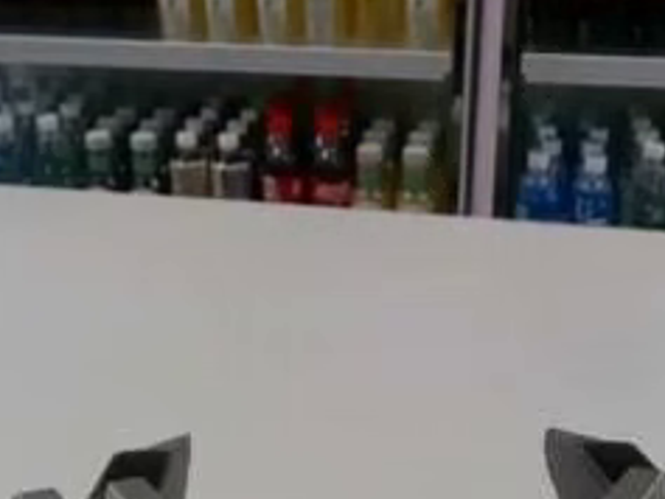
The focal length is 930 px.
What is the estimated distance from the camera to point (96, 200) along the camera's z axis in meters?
0.604

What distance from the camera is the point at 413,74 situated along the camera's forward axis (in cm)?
133.2

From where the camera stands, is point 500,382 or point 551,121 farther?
point 551,121

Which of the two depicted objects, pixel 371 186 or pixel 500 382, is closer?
pixel 500 382

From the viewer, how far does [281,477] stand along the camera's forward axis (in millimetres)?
353

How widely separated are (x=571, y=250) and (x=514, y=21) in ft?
2.455

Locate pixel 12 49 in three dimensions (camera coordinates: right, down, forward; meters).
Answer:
(-0.465, -0.290, 1.415)

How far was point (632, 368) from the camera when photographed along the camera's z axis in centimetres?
41.6

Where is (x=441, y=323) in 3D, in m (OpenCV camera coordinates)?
(0.054, 0.037, 0.455)

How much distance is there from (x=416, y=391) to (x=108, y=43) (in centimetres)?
109.1

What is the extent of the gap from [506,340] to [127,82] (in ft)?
4.405

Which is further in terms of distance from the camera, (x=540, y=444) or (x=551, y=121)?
(x=551, y=121)

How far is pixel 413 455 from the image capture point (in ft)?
1.190

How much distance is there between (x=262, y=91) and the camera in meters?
1.623

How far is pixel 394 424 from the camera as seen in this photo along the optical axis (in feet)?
1.256

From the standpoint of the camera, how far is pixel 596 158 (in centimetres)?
135.4

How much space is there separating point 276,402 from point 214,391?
0.030 meters

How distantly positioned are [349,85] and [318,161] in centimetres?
19.8

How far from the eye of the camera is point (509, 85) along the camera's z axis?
48.55 inches

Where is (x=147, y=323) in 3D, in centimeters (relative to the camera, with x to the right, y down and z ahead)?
(-9.0, 3.7, 46.3)

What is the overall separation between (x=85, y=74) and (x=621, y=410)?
148.6 centimetres
